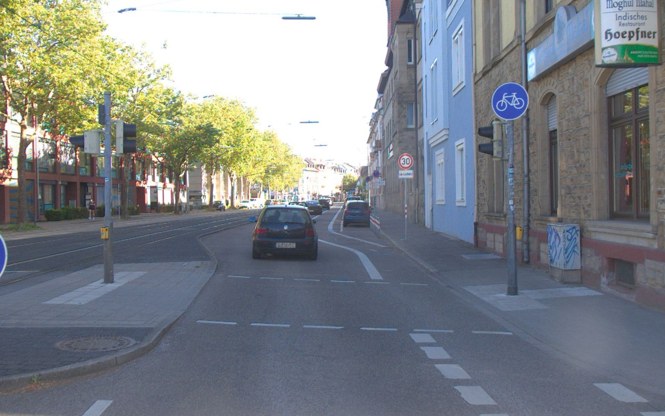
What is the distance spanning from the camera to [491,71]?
17.2 metres

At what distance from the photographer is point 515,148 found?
15043mm

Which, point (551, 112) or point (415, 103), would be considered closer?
point (551, 112)

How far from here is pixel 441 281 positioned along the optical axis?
1233cm

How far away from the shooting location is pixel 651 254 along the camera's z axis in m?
8.69

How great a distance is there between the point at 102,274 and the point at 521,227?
9.51 metres

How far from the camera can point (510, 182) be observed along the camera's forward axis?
15.6 meters

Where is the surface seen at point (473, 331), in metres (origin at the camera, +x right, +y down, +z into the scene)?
(1.73, 1.45, 7.56)

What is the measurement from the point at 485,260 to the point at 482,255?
1.37 meters

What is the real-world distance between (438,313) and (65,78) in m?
31.5

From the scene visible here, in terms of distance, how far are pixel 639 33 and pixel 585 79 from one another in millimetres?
3212

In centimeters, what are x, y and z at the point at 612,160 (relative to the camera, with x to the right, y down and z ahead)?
(480, -77, 1051)

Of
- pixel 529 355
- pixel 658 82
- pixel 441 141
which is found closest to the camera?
pixel 529 355

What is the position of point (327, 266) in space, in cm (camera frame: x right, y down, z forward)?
(-12, 134, 1470)

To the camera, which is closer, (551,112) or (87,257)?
(551,112)

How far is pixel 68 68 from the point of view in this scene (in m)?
35.0

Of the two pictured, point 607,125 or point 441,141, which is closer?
point 607,125

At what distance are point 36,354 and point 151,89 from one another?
48.3m

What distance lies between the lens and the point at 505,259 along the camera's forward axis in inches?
613

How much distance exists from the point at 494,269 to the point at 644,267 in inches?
188

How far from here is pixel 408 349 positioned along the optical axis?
21.5 ft

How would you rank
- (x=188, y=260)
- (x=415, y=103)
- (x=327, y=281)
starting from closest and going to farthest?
(x=327, y=281)
(x=188, y=260)
(x=415, y=103)

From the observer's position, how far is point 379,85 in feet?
210
